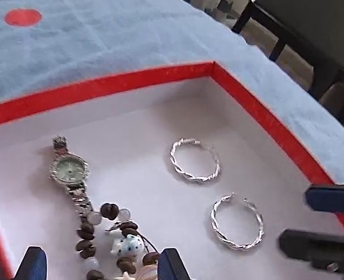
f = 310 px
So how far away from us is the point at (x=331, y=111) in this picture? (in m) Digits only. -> 1.241
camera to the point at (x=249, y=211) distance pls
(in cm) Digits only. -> 20.8
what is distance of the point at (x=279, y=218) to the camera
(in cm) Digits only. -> 21.1
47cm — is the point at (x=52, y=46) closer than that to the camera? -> Yes.
